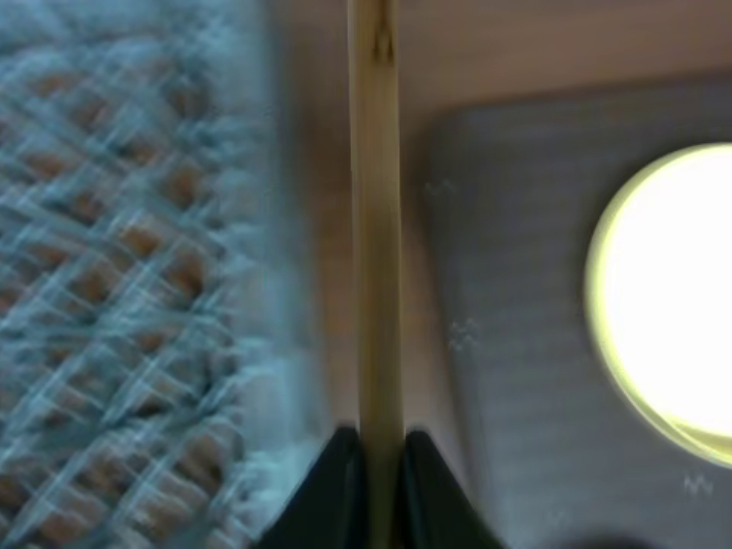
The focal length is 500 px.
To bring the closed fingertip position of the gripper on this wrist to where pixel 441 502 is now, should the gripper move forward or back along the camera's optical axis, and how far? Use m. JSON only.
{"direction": "back", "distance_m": 0.031}

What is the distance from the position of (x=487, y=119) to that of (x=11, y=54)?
11.63 inches

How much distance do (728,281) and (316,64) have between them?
0.29 m

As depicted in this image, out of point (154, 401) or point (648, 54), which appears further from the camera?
point (648, 54)

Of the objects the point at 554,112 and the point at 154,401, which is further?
the point at 554,112

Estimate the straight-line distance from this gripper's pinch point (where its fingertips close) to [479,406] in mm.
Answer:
203

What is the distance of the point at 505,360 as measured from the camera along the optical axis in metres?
0.29

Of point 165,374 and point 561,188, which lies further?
point 561,188

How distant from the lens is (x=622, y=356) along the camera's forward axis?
0.28 metres

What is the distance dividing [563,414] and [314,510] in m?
0.26

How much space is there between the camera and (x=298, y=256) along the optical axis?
299 millimetres

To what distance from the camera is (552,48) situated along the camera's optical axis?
1.058 ft

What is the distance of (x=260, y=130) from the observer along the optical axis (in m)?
0.30

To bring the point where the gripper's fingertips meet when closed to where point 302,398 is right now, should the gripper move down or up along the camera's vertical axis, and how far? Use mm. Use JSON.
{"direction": "down", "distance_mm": 37}

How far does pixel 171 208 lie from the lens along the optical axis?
296mm

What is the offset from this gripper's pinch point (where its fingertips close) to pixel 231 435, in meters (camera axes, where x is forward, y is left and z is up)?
(0.182, 0.077, -0.055)

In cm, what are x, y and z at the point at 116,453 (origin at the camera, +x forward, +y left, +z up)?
(27.7, 13.8, -9.9)

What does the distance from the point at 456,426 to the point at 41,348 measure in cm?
23.9

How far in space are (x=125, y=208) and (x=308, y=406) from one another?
158 millimetres

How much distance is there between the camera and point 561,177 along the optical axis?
30.4 centimetres

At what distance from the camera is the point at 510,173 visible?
30.5 cm

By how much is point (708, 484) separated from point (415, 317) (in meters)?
0.19

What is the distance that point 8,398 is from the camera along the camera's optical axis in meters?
0.28

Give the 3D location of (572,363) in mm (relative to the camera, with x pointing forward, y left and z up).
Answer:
(286, -121, -52)

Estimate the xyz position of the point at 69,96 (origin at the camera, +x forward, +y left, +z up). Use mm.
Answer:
(305, 180, 108)
